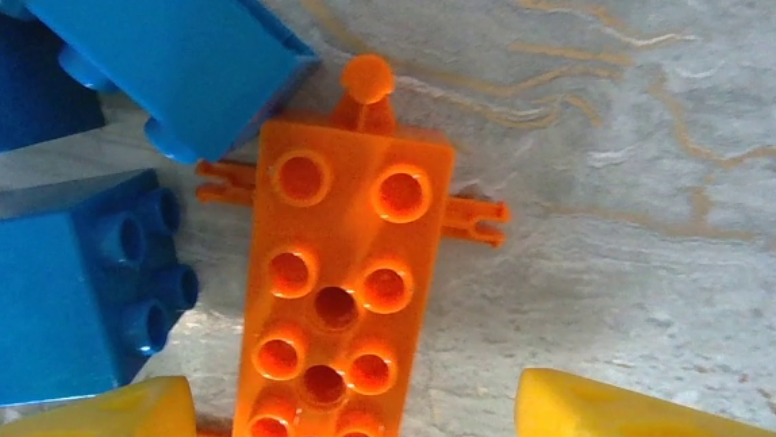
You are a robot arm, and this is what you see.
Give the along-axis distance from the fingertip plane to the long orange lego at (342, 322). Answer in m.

I'd say 0.006 metres.

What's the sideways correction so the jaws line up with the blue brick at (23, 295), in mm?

About 52 millimetres left, I think.

